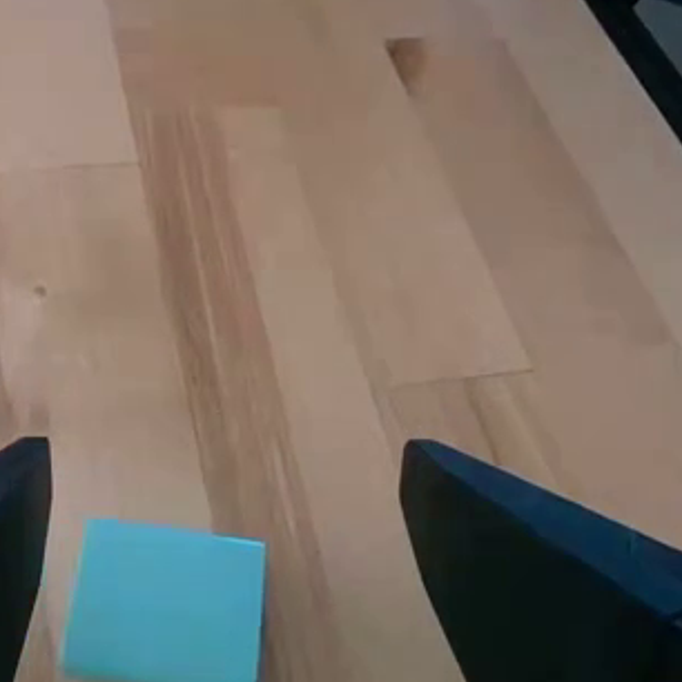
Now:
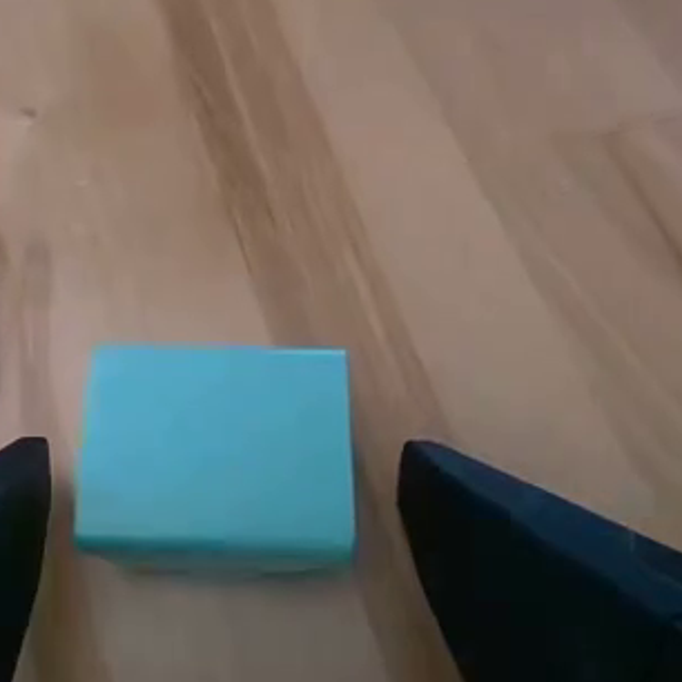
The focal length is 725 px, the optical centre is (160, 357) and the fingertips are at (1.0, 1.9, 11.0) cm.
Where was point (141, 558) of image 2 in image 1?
out of view
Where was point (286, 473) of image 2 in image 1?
[214, 637]
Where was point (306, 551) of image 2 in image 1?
out of view
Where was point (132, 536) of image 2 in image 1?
[100, 667]
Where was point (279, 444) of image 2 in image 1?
[211, 614]
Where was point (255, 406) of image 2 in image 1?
[197, 583]
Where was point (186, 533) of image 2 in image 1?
[141, 674]
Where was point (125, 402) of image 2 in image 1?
[106, 567]
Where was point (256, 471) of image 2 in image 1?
[193, 632]
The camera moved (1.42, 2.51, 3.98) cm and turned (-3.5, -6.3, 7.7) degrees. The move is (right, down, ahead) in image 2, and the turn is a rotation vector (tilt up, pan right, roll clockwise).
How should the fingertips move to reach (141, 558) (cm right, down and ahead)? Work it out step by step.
In image 1: out of view, so can't triangulate
Depth: about 9.8 cm
Right of the camera = (x - centre x) * depth / focal length = (141 - 160) * 9.8 / 725 = -0.3 cm
Down from the camera = (y - centre y) * depth / focal length = (558 - 357) * 9.8 / 725 = 2.7 cm
From the fingertips = (right, down, depth) - fingertips = (-0.3, 2.7, 9.8) - (1.0, 1.9, 11.0) = (-1.3, 0.8, -1.2) cm
Would the fingertips close on that exact spot? yes
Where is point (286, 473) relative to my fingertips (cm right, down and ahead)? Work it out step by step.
In image 1: (214, 637)
Lens distortion: small
Corrected for the turn = (214, 637) rotated by (3.5, 6.3, -7.7) degrees = (327, 577)
Shift in y = 577 - 473 = 104 px
Pixels from centre = 577 - 357 = 220 px
Depth = (focal length * move down - pixels from centre * move ahead) / shift = (725 * 2.51 - 220 * 3.98) / 104 = (1819.75 - 875.6) / 104 = 944.15 / 104 = 9.1 cm
Right of the camera = (x - centre x) * depth / focal length = (286 - 160) * 9.1 / 725 = 1.6 cm
Down from the camera = (y - centre y) * depth / focal length = (473 - 357) * 9.1 / 725 = 1.5 cm
From the fingertips = (right, down, depth) - fingertips = (1.6, 1.5, 9.1) - (1.0, 1.9, 11.0) = (0.6, -0.4, -1.9) cm
Would the fingertips close on that exact spot? maybe
